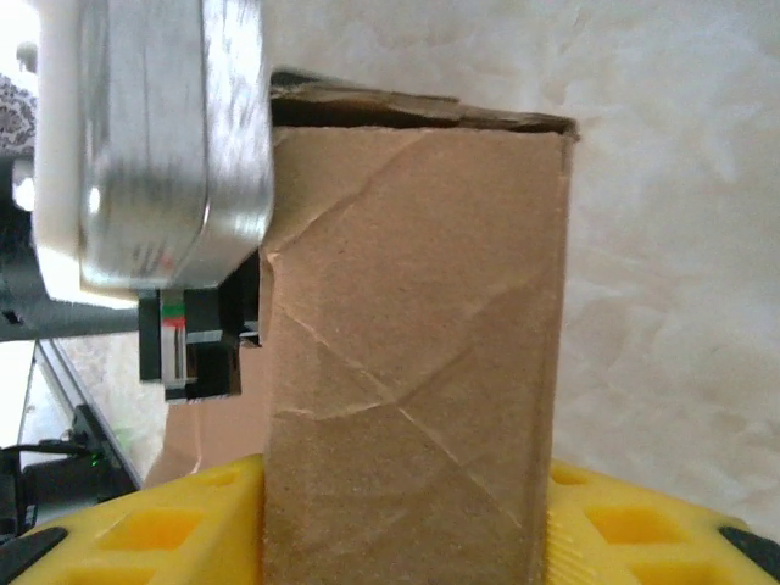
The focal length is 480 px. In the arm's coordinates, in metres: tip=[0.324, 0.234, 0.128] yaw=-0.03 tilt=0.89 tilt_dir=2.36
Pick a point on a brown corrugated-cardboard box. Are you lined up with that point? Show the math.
Brown corrugated-cardboard box: pixel (416, 244)
Where the gripper would land if it went straight down: (393, 478)
Gap right in the picture ≈ 0.021 m
Gap up in the picture ≈ 0.041 m
Picture right, in the arm's axes = (cos(yaw), sin(yaw)) = (cos(-0.03), sin(-0.03)) = (1.000, -0.030)
Picture up, in the arm's axes = (-sin(yaw), cos(yaw)) = (0.030, 1.000)
Move = gap right × picture right + gap up × picture up = 0.021 × (1.000, -0.030) + 0.041 × (0.030, 1.000) = (0.022, 0.040) m
New position = tip + move = (0.324, 0.234) + (0.022, 0.040) = (0.346, 0.274) m
Length of the move = √(0.022² + 0.040²) = 0.046 m
Lined up (within 0.02 m)? 0.046 ≥ 0.02, so no
